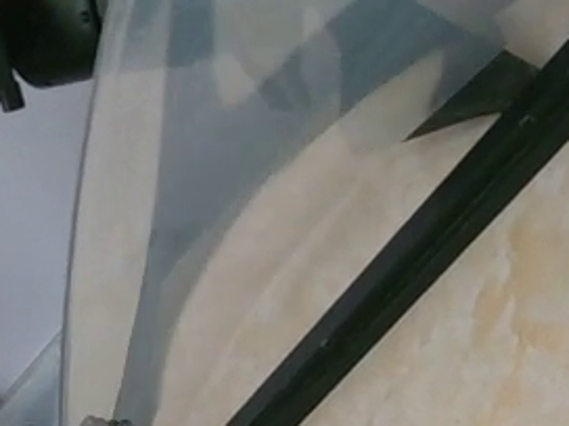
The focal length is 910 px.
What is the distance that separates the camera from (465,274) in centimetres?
35.2

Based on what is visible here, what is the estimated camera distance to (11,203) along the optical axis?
0.65 meters

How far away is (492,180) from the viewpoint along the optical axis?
0.35 metres

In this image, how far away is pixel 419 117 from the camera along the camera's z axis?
0.39 meters

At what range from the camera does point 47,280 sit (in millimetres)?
711

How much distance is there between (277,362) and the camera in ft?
1.34

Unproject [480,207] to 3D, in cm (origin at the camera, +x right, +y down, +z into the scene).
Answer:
(7.0, -0.1, 35.4)

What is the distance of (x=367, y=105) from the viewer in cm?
38.7

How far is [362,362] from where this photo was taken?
1.237 feet

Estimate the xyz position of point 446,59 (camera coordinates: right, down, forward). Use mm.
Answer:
(61, -59, 378)

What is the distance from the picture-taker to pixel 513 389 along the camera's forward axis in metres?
0.30

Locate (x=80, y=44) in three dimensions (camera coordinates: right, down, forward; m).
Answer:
(-0.082, -0.067, 0.361)
